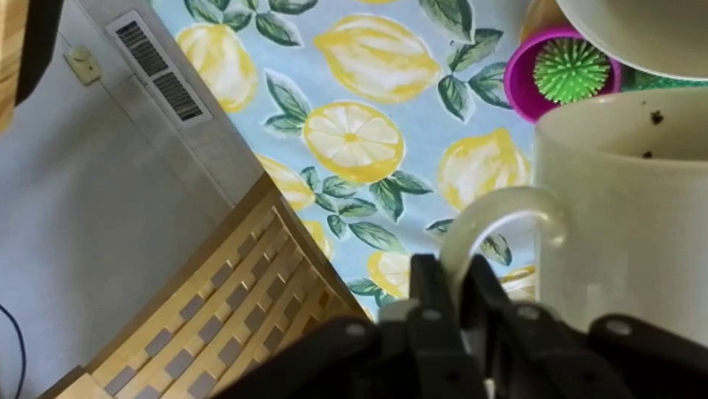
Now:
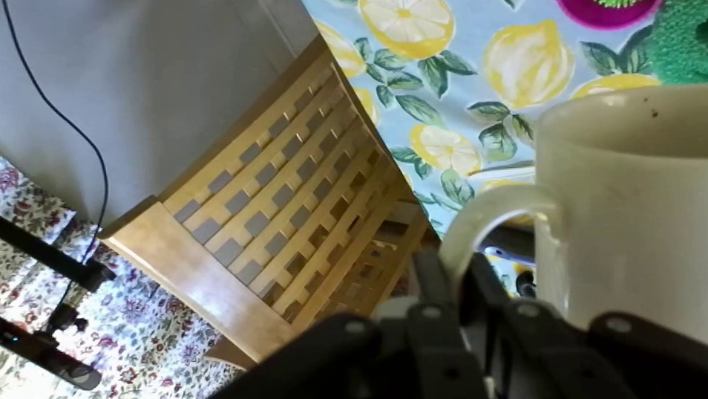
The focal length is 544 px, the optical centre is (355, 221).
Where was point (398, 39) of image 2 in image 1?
[347, 165]
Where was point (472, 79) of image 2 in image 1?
[428, 197]
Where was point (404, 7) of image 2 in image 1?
[350, 131]
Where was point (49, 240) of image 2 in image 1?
out of view
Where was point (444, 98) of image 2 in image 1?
[400, 221]
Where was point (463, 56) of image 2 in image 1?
[416, 174]
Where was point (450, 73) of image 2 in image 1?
[404, 194]
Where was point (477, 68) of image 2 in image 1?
[432, 186]
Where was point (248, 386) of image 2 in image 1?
on the gripper
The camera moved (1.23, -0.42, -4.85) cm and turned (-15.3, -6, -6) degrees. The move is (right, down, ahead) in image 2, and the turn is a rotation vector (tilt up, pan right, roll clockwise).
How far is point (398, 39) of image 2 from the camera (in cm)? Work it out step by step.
In image 1: (347, 165)
Lens distortion: small
Without the rotation = (347, 165) rotated by (15.3, 6, 6) degrees = (420, 12)
Shift in y = 12 - 39 = -27 px
Pixels from centre = 12 - 221 = -209 px
Depth = (focal length × move down - pixels from centre × move ahead) / shift = (544 × (-0.42) - (-209) × (-4.85)) / (-27) = (-228.48 - 1013.65) / (-27) = -1242.13 / (-27) = 46.0 cm
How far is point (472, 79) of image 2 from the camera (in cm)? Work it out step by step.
In image 1: (428, 197)
Lens distortion: small
Without the rotation = (428, 197) rotated by (15.3, 6, 6) degrees = (503, 56)
Shift in x = 503 - 472 = 31 px
Pixels from centre = 503 - 355 = 148 px
Depth = (focal length × move right - pixels from centre × move ahead) / shift = (544 × 1.23 - 148 × (-4.85)) / 31 = (669.12 - (-717.8)) / 31 = 1386.92 / 31 = 44.7 cm
